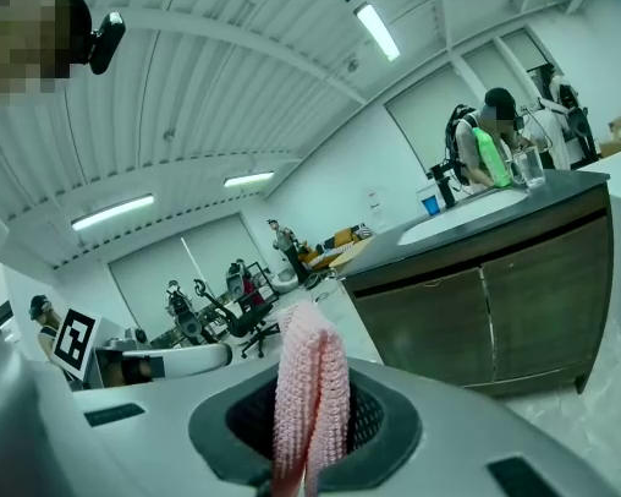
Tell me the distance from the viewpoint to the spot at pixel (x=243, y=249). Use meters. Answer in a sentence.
Measured from the camera, the spot at pixel (x=243, y=249) is 4.748 m away.

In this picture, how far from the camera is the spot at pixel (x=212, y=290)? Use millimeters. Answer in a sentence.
Along the camera's viewing axis, the spot at pixel (x=212, y=290) is 3932 mm out.

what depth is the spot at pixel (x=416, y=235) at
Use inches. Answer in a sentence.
From the viewpoint of this photo, the spot at pixel (x=416, y=235) is 22.2 in away.

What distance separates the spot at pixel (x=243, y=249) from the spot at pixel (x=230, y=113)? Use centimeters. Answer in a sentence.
The distance of the spot at pixel (x=243, y=249) from the spot at pixel (x=230, y=113) is about 331.0 cm.

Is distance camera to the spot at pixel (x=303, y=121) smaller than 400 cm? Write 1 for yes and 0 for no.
1

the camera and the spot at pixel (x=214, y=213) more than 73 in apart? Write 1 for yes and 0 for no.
1

